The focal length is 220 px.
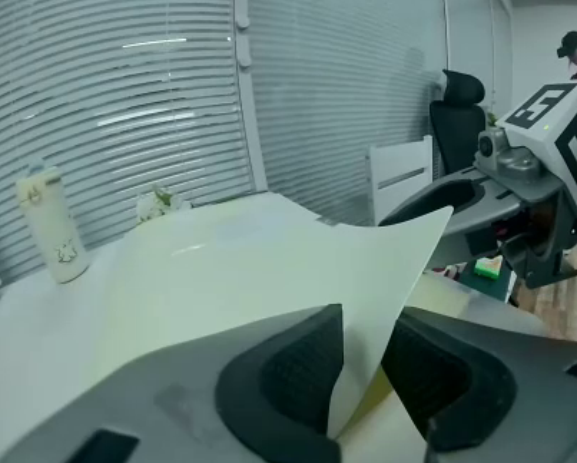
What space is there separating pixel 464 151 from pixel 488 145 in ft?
3.33

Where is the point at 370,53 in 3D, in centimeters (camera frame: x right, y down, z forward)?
(24.7, -62.6, 56.8)

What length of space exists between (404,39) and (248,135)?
0.77 meters

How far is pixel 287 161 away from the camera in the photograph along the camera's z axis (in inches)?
24.02

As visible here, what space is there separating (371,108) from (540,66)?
9.832ft

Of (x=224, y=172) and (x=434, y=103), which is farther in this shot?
(x=434, y=103)

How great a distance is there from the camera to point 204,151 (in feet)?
1.68

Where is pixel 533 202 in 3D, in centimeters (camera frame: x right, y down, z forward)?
(13.5, -1.2, 7.0)

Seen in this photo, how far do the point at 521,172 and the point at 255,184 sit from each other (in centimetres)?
55.1

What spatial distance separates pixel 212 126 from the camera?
19.54 inches

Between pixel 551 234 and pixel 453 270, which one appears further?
pixel 453 270

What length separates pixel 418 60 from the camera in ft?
2.15

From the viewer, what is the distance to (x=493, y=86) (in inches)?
41.59

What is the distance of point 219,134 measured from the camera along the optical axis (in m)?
0.51

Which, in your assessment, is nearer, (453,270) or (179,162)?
(179,162)

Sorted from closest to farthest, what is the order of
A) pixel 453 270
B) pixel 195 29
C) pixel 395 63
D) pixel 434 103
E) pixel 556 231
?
pixel 556 231
pixel 195 29
pixel 453 270
pixel 395 63
pixel 434 103

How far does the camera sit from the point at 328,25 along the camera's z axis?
1.569ft

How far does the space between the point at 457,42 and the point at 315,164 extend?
3.990 feet

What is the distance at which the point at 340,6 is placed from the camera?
458mm

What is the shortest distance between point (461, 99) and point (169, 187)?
4.084 feet

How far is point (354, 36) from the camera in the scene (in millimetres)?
520

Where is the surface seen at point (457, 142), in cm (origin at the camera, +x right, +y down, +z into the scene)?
(78.8, -42.1, 75.9)

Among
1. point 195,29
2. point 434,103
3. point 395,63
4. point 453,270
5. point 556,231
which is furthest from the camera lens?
point 434,103
